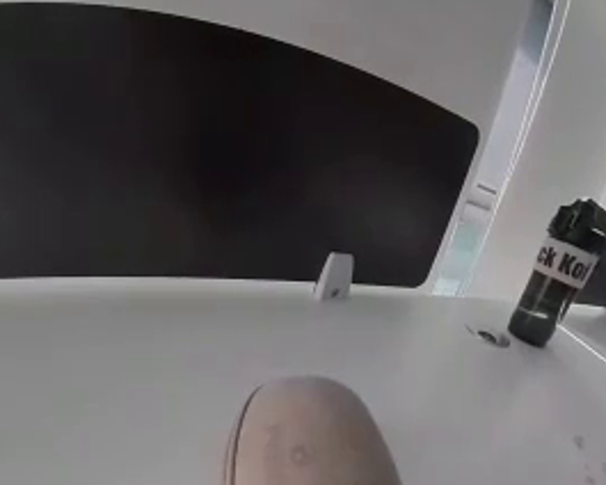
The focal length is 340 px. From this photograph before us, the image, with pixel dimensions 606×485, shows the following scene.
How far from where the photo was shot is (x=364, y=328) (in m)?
0.36

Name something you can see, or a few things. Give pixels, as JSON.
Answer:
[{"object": "case", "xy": [300, 454]}]

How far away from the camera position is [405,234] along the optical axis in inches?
17.34

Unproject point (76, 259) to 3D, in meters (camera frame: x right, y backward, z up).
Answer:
(-0.211, -0.303, -0.006)

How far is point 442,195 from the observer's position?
0.44 m

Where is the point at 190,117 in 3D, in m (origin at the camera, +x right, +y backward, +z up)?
(-0.097, -0.308, 0.111)

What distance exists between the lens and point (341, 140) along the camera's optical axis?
0.37 metres

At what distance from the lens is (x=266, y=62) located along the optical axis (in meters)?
0.31

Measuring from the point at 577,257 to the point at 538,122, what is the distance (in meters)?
0.56

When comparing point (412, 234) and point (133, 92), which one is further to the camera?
point (412, 234)

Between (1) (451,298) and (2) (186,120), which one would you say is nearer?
(2) (186,120)

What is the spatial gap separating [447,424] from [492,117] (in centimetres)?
66.4

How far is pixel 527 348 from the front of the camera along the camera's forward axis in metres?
0.41

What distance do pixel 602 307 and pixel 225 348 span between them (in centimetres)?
118.6

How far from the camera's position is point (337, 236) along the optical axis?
405 mm

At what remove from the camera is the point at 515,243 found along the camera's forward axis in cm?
88.1

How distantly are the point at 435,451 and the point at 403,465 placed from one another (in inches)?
1.28

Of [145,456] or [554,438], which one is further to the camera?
[554,438]
